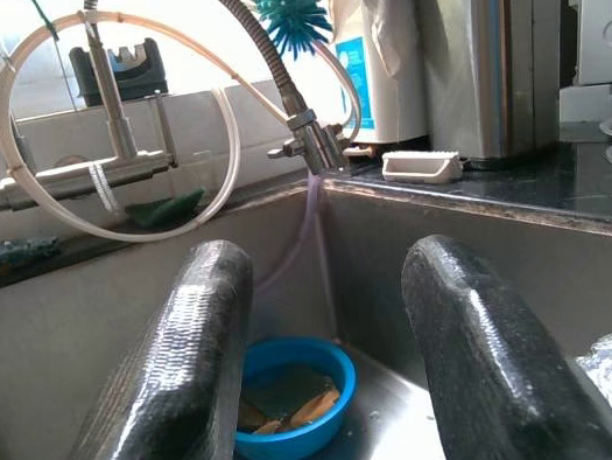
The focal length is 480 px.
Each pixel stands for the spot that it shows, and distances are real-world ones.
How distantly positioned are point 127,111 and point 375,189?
10.56 inches

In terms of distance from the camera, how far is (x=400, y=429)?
46.3cm

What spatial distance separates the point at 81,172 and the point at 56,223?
0.057 metres

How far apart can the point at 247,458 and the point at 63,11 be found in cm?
45.0

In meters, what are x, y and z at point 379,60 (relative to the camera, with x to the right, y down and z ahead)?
(0.077, -0.181, 0.505)

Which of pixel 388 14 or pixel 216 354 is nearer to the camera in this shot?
pixel 216 354

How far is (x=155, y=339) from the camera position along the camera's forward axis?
0.062m

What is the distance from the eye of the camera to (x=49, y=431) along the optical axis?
443mm

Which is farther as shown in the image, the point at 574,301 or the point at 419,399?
the point at 419,399

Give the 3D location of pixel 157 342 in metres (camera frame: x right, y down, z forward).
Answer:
(-0.020, 0.015, 0.062)

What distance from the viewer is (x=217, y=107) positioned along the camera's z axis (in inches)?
21.68

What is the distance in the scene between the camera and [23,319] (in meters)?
0.421

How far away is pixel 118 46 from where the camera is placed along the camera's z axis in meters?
0.497

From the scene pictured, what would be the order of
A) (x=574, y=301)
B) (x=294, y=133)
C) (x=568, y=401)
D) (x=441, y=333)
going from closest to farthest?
(x=568, y=401)
(x=441, y=333)
(x=574, y=301)
(x=294, y=133)

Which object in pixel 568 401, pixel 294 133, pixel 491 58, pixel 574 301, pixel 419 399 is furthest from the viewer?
pixel 419 399

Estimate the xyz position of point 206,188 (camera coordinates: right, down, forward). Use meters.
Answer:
(-0.112, -0.047, 0.530)

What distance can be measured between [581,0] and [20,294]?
2.462 ft

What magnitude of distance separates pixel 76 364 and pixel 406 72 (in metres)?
0.447

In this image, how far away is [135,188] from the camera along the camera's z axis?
0.482m

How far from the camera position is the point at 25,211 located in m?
0.438

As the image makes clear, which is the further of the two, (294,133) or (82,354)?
(82,354)

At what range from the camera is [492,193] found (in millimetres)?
395

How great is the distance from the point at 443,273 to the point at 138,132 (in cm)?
46.4
